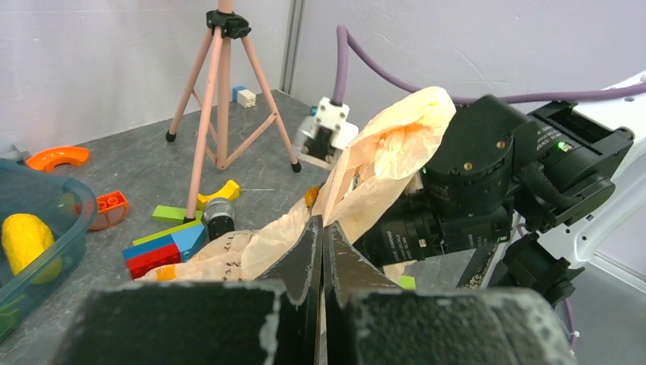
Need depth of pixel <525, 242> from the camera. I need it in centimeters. 45.9 cm.
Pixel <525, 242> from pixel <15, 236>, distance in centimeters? 66.5 cm.
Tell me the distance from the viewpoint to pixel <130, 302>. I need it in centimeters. 3.2 cm.
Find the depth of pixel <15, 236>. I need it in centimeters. 40.4 cm.
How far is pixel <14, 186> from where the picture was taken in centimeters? 45.6 cm.
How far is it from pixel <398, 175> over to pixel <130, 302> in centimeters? 10.6 cm.
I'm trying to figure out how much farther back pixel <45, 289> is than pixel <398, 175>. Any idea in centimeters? 26.6 cm.
